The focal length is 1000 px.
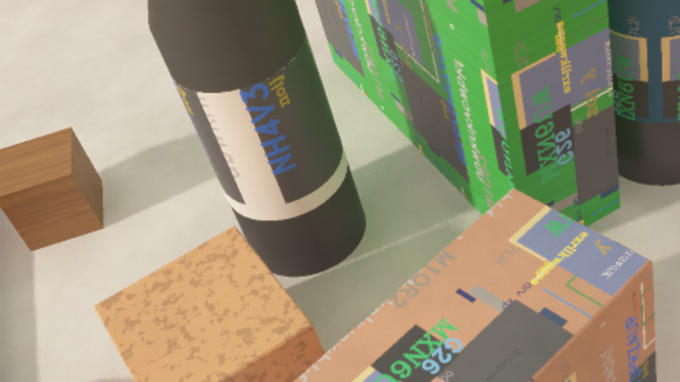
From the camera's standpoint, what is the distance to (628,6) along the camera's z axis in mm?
410

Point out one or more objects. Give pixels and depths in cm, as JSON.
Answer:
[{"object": "cube", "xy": [50, 189], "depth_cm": 52.6}, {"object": "box", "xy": [488, 366], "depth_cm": 33.0}]

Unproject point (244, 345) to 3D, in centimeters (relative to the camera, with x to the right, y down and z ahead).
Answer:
(-3.8, 6.1, 39.7)

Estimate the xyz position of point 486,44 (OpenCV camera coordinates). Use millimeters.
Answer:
(56, -56, 380)

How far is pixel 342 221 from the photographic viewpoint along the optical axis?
0.48 meters

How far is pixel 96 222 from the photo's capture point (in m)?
0.55

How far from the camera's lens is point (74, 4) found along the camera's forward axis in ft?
2.41

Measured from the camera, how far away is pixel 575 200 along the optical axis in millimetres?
449

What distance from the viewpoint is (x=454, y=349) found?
1.109 ft

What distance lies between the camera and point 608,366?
357 mm

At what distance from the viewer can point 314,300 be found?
47.4cm
